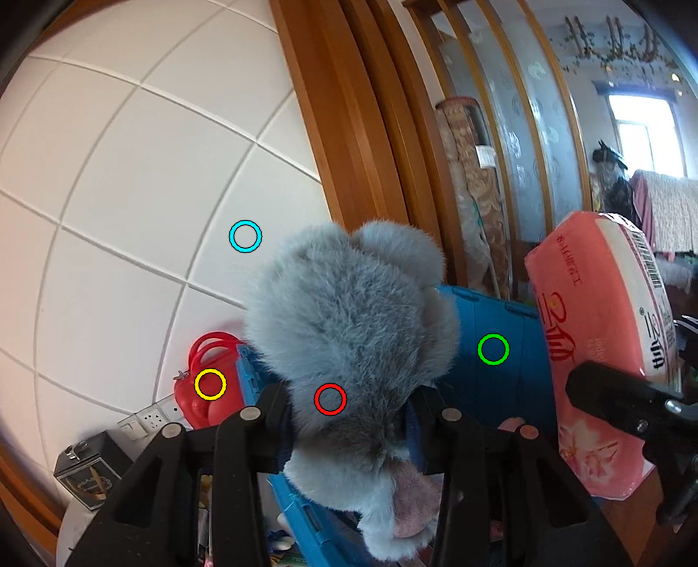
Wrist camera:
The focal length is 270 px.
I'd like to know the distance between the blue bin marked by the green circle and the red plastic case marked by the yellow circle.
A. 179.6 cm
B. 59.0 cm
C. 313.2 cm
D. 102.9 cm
B
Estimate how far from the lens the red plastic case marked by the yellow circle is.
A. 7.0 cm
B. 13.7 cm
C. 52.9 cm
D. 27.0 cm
C
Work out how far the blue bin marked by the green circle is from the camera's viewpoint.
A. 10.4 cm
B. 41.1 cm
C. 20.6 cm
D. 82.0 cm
B
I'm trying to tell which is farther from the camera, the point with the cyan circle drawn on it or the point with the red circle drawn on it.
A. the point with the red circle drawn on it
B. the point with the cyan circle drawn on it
B
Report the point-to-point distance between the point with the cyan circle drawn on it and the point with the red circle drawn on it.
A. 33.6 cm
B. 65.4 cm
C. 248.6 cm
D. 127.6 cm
B
